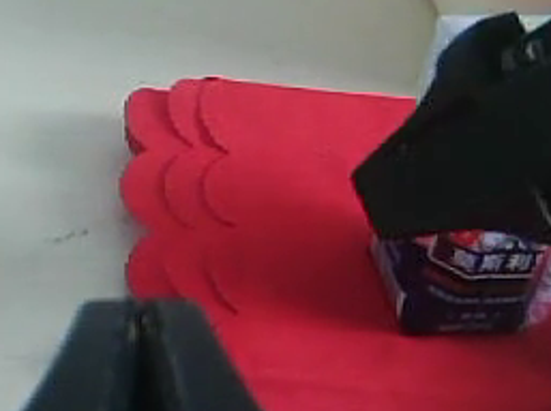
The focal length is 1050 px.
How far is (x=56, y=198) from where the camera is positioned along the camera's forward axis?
0.396 meters

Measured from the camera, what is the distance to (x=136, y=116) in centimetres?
40.7

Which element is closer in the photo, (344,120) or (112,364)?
(112,364)

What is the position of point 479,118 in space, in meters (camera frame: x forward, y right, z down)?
(0.301, 0.056, -0.024)

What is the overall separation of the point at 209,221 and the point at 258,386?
2.65 inches

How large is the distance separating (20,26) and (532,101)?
0.273 meters

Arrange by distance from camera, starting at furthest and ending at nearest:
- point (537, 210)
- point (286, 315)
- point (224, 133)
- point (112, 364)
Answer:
point (224, 133) > point (286, 315) > point (537, 210) > point (112, 364)

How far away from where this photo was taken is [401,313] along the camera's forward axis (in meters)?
0.361

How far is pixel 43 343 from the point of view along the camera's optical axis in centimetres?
34.3

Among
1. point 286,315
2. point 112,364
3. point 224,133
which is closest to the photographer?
point 112,364

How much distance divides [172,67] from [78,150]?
0.077m

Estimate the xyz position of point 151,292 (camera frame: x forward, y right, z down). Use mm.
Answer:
(361, -42, 30)

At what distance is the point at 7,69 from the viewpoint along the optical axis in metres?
0.453

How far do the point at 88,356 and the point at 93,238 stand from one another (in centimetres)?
28.7

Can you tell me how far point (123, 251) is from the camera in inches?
14.96

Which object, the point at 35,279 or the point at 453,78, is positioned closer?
the point at 453,78

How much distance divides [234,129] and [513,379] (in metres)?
0.129

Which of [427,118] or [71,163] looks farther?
[71,163]

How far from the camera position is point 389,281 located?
1.212ft

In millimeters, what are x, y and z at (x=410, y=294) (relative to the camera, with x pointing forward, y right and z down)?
(356, 43, 28)

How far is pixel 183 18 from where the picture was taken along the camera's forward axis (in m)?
0.510

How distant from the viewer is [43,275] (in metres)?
0.365

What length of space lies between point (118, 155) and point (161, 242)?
6.2cm
